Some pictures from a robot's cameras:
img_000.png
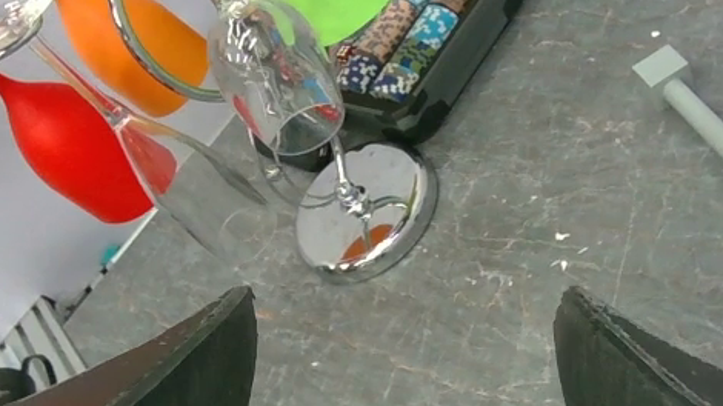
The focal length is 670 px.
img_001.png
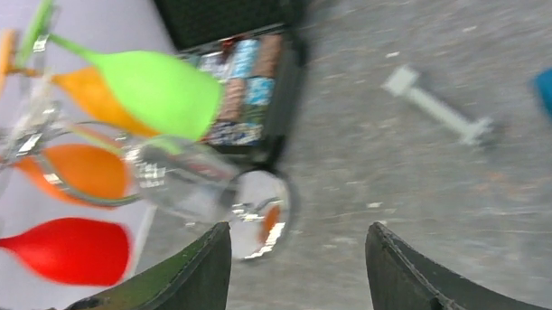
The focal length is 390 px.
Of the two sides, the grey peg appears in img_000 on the right.
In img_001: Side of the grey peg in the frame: right.
